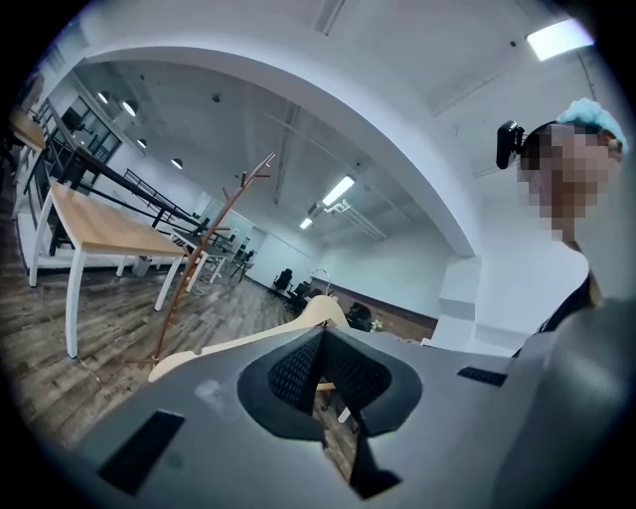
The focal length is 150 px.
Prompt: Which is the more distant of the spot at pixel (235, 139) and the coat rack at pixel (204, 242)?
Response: the spot at pixel (235, 139)

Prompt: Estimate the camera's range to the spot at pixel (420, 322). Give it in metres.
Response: 1.615 metres

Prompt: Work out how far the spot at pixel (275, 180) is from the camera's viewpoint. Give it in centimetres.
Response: 434.8 centimetres

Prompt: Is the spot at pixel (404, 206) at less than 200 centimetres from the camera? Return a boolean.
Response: false

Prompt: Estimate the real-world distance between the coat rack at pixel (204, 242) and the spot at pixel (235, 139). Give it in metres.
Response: 4.365 metres

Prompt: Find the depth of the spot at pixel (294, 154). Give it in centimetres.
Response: 297.9 centimetres

